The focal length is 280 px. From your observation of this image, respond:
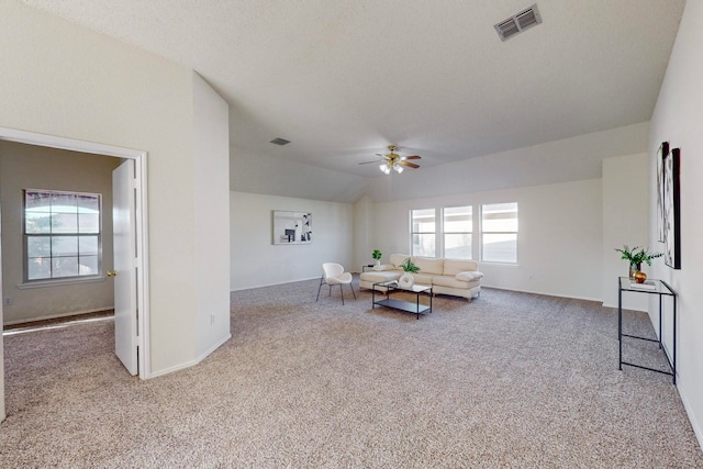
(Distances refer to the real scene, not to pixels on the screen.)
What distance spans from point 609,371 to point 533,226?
13.6ft

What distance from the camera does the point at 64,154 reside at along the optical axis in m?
4.48

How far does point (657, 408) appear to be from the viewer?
2115 millimetres

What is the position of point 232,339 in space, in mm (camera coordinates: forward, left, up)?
(3500, 1475, -1305)

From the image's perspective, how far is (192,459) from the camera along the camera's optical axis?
166cm

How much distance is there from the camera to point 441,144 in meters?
5.09

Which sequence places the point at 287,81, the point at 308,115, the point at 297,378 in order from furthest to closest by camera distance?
the point at 308,115 > the point at 287,81 > the point at 297,378

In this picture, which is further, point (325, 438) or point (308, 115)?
point (308, 115)

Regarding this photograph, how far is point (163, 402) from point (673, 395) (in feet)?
13.3

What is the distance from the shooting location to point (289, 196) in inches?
304

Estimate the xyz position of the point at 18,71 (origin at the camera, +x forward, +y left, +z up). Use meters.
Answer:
(2.01, 2.37, 1.15)

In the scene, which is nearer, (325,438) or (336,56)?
(325,438)

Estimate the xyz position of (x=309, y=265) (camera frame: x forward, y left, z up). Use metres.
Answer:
(8.35, 1.25, -0.91)

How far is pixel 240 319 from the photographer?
4.37 meters

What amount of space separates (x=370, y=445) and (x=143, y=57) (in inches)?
142

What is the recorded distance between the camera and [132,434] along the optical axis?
6.18ft

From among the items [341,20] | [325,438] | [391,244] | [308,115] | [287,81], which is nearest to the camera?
[325,438]

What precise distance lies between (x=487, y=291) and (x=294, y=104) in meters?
5.52

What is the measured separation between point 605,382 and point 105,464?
12.3ft

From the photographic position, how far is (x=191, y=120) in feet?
9.18

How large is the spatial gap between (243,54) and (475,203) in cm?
608

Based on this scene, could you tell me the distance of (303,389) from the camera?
2408 mm

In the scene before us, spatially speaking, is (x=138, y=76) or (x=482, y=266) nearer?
(x=138, y=76)
